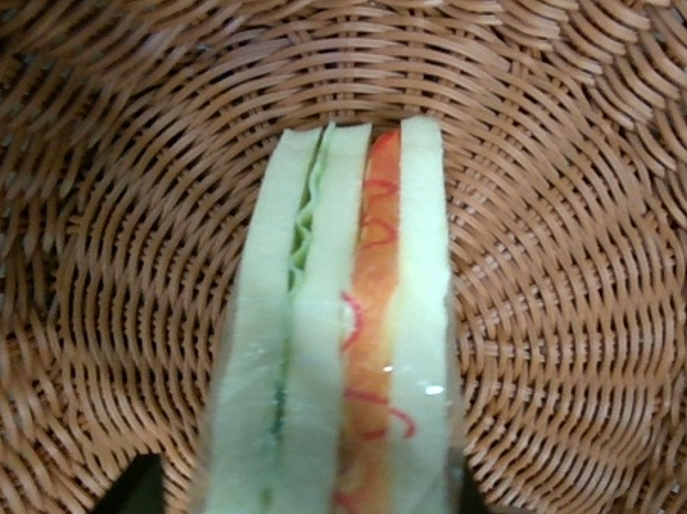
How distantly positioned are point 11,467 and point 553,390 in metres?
0.181

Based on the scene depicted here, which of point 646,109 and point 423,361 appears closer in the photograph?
point 423,361

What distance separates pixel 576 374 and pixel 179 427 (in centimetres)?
13.8

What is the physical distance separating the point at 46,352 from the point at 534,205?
17.0cm

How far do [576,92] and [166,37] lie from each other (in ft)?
0.405

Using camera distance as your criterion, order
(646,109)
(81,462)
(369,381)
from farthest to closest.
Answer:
(81,462)
(646,109)
(369,381)

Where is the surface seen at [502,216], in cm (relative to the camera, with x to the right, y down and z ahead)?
(5.1, -1.3, 18.7)

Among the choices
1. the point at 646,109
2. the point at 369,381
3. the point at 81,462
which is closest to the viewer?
the point at 369,381

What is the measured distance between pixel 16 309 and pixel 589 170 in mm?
190

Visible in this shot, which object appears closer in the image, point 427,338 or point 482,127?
point 427,338

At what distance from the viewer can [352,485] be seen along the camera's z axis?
4.53 inches

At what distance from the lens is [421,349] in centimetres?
12.7

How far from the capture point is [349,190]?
6.01 inches

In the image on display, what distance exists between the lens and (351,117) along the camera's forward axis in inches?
7.30

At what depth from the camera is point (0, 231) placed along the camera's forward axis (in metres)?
0.187

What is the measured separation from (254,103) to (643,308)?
14.3 centimetres

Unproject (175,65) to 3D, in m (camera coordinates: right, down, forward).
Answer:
(-0.050, -0.058, 0.183)

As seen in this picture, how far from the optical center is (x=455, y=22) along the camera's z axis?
177 millimetres

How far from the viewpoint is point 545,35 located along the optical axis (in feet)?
0.561

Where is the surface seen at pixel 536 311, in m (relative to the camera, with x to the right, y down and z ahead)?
(0.064, 0.018, 0.193)

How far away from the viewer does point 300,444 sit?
0.392ft

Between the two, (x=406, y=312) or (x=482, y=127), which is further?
(x=482, y=127)

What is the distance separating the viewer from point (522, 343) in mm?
196
